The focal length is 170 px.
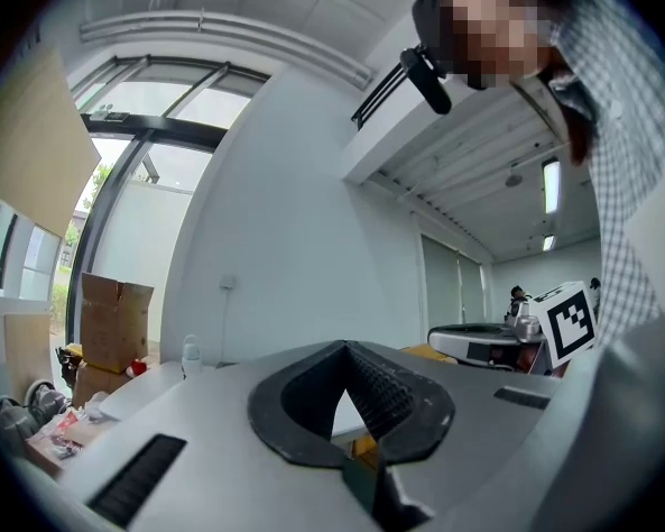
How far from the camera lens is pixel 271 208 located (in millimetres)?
1187

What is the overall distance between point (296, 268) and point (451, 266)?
2940mm

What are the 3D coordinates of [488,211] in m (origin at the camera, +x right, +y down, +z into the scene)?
(2.571, -0.890, 2.085)

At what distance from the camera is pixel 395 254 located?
1.757 metres

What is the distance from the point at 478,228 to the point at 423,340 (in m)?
2.631

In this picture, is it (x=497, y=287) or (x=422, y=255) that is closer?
(x=422, y=255)

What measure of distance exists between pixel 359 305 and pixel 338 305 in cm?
20.9

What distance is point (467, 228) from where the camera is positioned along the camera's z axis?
2.720 metres

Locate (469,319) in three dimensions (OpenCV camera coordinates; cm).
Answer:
(284.3, 114.5, 285.0)

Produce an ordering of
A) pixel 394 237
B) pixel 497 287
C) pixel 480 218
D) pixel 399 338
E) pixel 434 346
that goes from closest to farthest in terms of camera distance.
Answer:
pixel 434 346
pixel 399 338
pixel 394 237
pixel 480 218
pixel 497 287

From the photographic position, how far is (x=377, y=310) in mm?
1476

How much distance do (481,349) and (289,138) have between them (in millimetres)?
1906

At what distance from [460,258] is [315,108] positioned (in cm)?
377.0

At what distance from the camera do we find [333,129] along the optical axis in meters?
1.713

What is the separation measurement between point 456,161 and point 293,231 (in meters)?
1.893

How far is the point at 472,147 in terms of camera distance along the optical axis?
1.175 m

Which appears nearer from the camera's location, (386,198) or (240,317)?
(240,317)

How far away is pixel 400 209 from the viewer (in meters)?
1.994

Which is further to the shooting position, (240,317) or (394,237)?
(394,237)

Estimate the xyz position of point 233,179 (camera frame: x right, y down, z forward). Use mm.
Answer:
(-740, -640, 1078)

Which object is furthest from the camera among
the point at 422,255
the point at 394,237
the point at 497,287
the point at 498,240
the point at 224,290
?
the point at 497,287

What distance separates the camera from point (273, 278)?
1106mm

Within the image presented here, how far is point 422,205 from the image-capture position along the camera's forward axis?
82.77 inches
